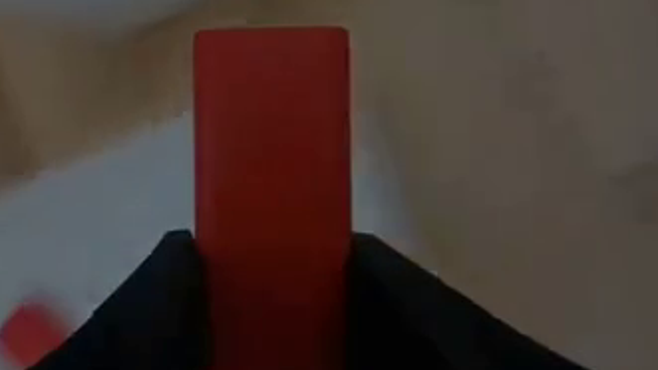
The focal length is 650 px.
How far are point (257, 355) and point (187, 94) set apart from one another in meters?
0.19

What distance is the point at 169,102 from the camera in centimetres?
26.4

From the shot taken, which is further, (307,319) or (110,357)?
(307,319)

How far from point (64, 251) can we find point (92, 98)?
68 mm

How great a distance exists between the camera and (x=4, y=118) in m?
0.28

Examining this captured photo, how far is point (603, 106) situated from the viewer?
0.784 feet

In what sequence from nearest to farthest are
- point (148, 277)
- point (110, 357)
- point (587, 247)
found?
point (110, 357)
point (148, 277)
point (587, 247)

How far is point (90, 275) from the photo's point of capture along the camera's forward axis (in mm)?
262

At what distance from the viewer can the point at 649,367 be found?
0.23 m

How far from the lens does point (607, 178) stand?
0.24 m

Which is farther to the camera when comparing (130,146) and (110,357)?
(130,146)

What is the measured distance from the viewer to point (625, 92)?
0.781 feet

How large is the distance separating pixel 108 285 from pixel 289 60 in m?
0.20

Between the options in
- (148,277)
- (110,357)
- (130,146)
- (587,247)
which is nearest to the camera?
(110,357)

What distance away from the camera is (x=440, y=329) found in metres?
0.07

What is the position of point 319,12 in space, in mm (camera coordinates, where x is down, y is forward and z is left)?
(-68, 256, 5)

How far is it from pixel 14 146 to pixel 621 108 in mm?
244

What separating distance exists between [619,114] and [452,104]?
0.05 meters

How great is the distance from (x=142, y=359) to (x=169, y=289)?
18 millimetres

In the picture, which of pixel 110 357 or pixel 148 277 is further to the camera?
pixel 148 277

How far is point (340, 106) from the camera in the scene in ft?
0.31

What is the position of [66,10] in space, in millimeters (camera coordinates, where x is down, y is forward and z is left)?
(-77, 266, 115)

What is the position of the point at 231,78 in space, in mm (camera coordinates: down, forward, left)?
(-15, 91, 14)
